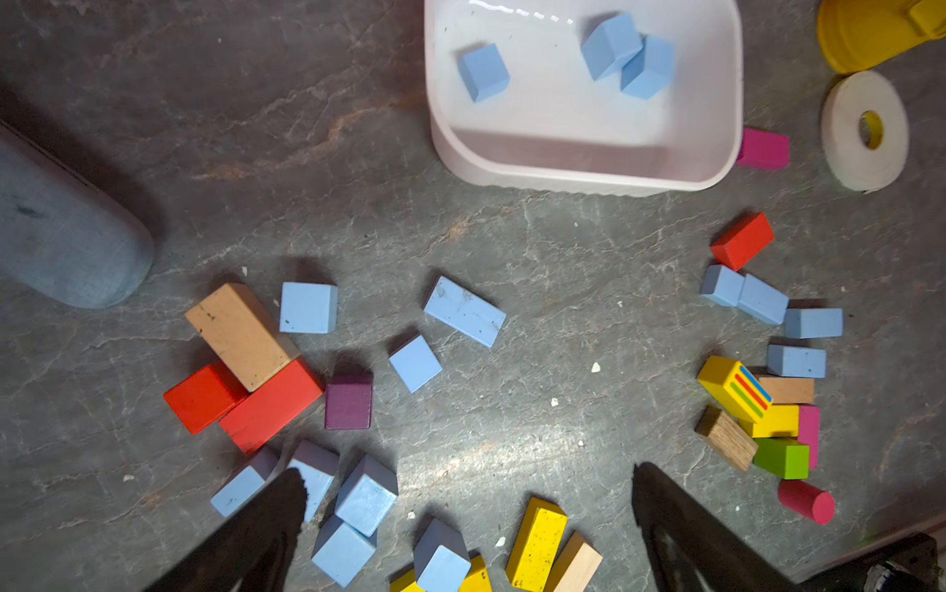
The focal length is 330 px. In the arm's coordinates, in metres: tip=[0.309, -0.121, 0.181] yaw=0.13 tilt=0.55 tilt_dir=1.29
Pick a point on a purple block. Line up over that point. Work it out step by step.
Purple block: at (350, 391)
Spot straight below the gripper: (418, 373)
Gap right in the image: about -0.046 m
Gap up in the image: about -0.006 m
Image right, in the arm's axes = (cos(yaw), sin(yaw)) = (cos(0.13), sin(0.13)) = (0.992, 0.130)
Image up, in the arm's axes = (-sin(yaw), cos(yaw)) = (-0.130, 0.992)
Move = gap right * image right + gap up * image up = -0.046 * (0.992, 0.130) + (-0.006) * (-0.130, 0.992) = (-0.045, -0.012) m
New position = tip + move = (0.309, -0.121) + (-0.045, -0.012) = (0.264, -0.133) m
Distance to move = sqrt((-0.045)^2 + (-0.012)^2) = 0.047 m
Lined up before the move (within 0.02 m)? 0.047 >= 0.02, so no
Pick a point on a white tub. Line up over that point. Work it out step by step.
White tub: at (563, 134)
Spot straight below the gripper: (418, 373)
Gap right in the image: about 0.125 m
Gap up in the image: about 0.186 m
Image right, in the arm's axes = (cos(yaw), sin(yaw)) = (cos(0.13), sin(0.13)) = (0.992, 0.130)
Image up, in the arm's axes = (-sin(yaw), cos(yaw)) = (-0.130, 0.992)
Move = gap right * image right + gap up * image up = 0.125 * (0.992, 0.130) + 0.186 * (-0.130, 0.992) = (0.100, 0.201) m
New position = tip + move = (0.309, -0.121) + (0.100, 0.201) = (0.409, 0.080) m
Distance to move = sqrt(0.100^2 + 0.201^2) = 0.225 m
Lined up before the move (within 0.02 m)? 0.225 >= 0.02, so no
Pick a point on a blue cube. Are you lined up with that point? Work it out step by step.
Blue cube: at (648, 70)
Spot straight below the gripper: (418, 373)
Gap right in the image: about 0.187 m
Gap up in the image: about 0.230 m
Image right, in the arm's axes = (cos(yaw), sin(yaw)) = (cos(0.13), sin(0.13)) = (0.992, 0.130)
Image up, in the arm's axes = (-sin(yaw), cos(yaw)) = (-0.130, 0.992)
Move = gap right * image right + gap up * image up = 0.187 * (0.992, 0.130) + 0.230 * (-0.130, 0.992) = (0.156, 0.252) m
New position = tip + move = (0.309, -0.121) + (0.156, 0.252) = (0.465, 0.131) m
Distance to move = sqrt(0.156^2 + 0.252^2) = 0.296 m
Lined up (within 0.02 m)? 0.296 >= 0.02, so no
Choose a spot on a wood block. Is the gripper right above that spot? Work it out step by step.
Wood block: at (231, 319)
Spot straight below the gripper: (418, 373)
Gap right in the image: about -0.116 m
Gap up in the image: about 0.039 m
Image right, in the arm's axes = (cos(yaw), sin(yaw)) = (cos(0.13), sin(0.13)) = (0.992, 0.130)
Image up, in the arm's axes = (-sin(yaw), cos(yaw)) = (-0.130, 0.992)
Move = gap right * image right + gap up * image up = -0.116 * (0.992, 0.130) + 0.039 * (-0.130, 0.992) = (-0.120, 0.024) m
New position = tip + move = (0.309, -0.121) + (-0.120, 0.024) = (0.189, -0.097) m
Distance to move = sqrt((-0.120)^2 + 0.024^2) = 0.122 m
Lined up (within 0.02 m)? 0.122 >= 0.02, so no
